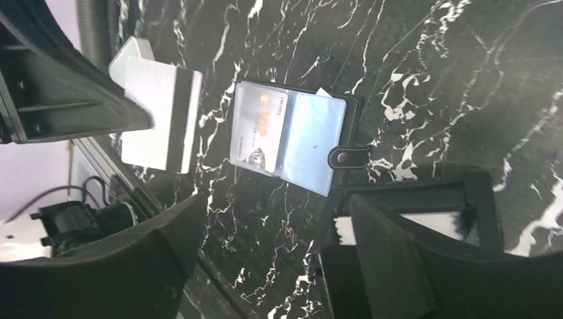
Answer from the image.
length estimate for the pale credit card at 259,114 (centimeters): 8.6
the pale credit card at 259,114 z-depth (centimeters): 31.1
